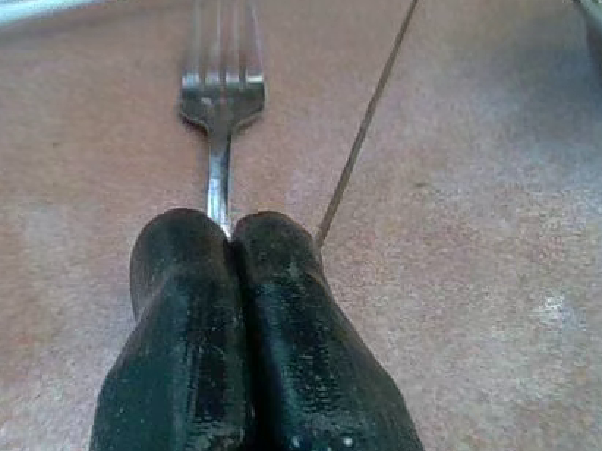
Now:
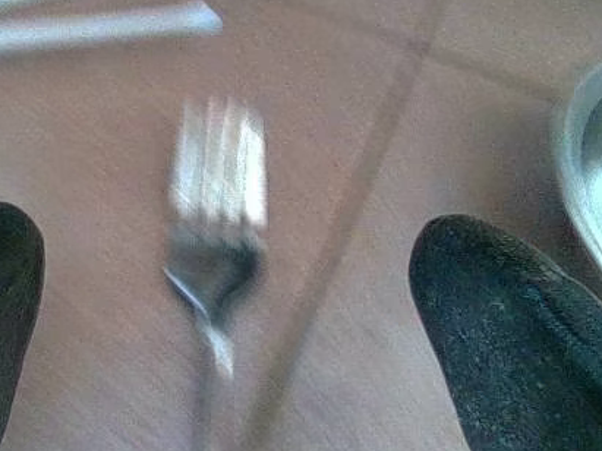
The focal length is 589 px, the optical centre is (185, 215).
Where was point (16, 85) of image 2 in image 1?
[46, 47]
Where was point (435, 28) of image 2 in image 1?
out of view
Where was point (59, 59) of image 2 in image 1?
[83, 25]
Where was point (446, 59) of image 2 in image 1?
out of view
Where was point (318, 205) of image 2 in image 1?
[343, 95]
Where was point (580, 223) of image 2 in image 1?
out of view
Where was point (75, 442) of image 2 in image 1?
[123, 292]
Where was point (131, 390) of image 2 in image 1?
hidden
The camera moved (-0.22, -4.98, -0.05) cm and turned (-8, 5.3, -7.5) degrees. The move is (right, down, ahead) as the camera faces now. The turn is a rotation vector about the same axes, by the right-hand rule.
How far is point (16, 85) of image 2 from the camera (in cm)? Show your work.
Same point in image 1: (46, 47)
Lens distortion: small
Corrected for the turn = (46, 47) rotated by (8, -5.3, 7.5) degrees = (9, -74)
Shift in y = -74 − 85 = -159 px
Pixels from centre = -74 − 215 = -289 px
Depth = (focal length × move down − pixels from centre × move ahead) ÷ shift = (589 × (-4.98) − (-289) × (-0.05)) ÷ (-159) = (-2933.22 − 14.45) ÷ (-159) = -2947.67 ÷ (-159) = 18.5 cm
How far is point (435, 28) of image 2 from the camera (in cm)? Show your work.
Same point in image 1: out of view, so can't triangulate
Estimated depth ≈ 23.0 cm
